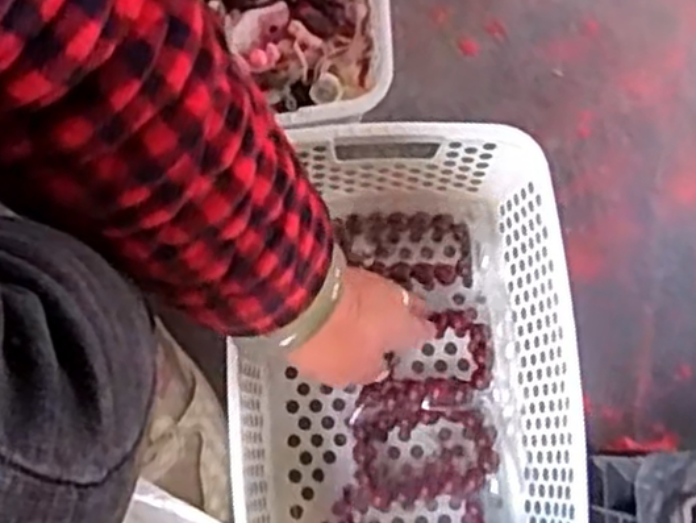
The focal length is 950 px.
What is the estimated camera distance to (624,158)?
0.671 m

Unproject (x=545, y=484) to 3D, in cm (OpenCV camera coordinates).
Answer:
(12.5, 14.0, 60.1)

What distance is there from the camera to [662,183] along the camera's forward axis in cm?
66.7

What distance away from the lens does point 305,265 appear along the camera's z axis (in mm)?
456

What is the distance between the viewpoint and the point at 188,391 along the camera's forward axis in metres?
0.598

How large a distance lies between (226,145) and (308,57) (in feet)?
0.784

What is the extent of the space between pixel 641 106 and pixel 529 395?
0.227m

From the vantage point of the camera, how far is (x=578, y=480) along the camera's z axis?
0.549 meters

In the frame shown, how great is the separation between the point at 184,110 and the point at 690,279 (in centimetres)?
43.9

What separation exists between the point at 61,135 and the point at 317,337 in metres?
0.223

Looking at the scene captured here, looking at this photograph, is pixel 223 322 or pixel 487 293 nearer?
pixel 223 322

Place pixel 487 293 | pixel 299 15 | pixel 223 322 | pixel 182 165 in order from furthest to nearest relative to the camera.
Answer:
pixel 487 293 > pixel 299 15 > pixel 223 322 > pixel 182 165

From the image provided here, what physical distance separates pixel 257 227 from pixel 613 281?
342mm

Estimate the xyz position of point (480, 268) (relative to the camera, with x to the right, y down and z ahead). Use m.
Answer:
(0.091, 0.004, 0.648)

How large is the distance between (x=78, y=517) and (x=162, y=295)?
0.675ft

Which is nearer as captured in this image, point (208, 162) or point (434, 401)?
point (208, 162)

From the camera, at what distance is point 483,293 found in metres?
0.649

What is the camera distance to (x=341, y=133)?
22.52 inches

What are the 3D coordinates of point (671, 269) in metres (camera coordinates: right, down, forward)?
(0.225, 0.005, 0.661)

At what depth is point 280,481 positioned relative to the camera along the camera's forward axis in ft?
2.043

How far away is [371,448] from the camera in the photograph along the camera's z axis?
61.9 centimetres

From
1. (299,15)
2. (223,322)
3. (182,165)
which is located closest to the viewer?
(182,165)

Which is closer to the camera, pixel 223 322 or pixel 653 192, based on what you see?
pixel 223 322
